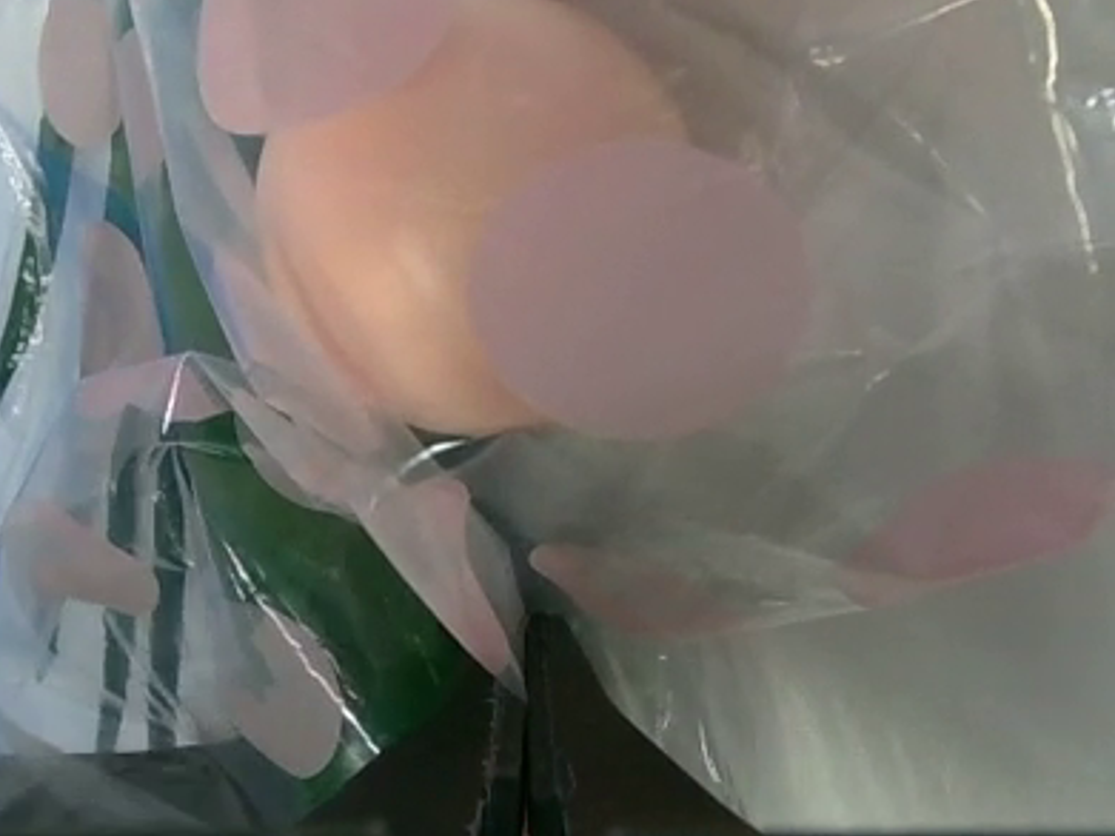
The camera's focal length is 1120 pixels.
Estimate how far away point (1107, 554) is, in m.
0.11
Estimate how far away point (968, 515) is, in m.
0.11
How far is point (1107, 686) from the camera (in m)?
0.11
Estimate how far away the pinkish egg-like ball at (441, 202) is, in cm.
11.4
